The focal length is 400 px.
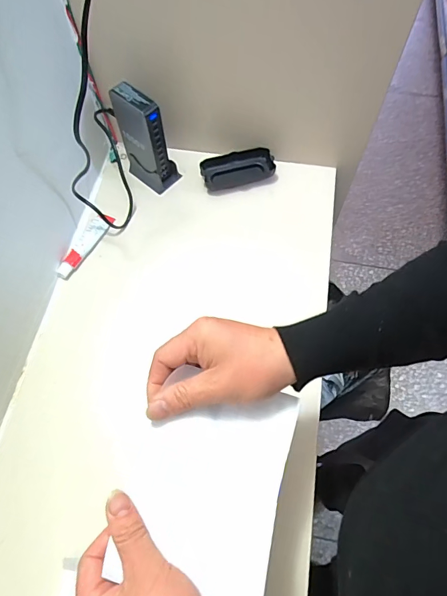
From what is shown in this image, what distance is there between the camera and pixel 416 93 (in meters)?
2.100

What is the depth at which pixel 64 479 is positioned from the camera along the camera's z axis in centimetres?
47.2

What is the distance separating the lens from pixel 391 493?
285mm

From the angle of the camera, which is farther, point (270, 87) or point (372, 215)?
point (372, 215)

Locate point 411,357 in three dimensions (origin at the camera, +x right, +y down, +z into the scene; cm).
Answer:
(15.5, 4.9, 33.3)

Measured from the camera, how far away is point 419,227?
166.2cm

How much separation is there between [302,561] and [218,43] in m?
0.616

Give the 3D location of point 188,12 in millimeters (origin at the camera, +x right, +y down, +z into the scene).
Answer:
(-40, -330, 466)

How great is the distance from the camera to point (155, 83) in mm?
572

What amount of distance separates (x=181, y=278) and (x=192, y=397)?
33.3 cm

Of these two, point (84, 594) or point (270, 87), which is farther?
point (270, 87)

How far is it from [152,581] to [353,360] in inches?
8.43

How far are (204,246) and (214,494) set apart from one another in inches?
14.90

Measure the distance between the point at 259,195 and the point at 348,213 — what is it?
111.7cm

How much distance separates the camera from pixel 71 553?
43.5cm

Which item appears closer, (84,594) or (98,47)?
(84,594)

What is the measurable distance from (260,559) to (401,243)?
1553 mm

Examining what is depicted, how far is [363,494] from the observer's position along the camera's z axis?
0.334 metres

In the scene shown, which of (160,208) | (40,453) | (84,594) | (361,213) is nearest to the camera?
(84,594)

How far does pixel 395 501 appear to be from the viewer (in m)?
0.272

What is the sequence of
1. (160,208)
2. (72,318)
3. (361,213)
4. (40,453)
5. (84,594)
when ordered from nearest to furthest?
(84,594)
(40,453)
(72,318)
(160,208)
(361,213)

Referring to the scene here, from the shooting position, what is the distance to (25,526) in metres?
0.435

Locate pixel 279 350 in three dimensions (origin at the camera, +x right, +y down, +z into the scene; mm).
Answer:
(43, 41, 309)
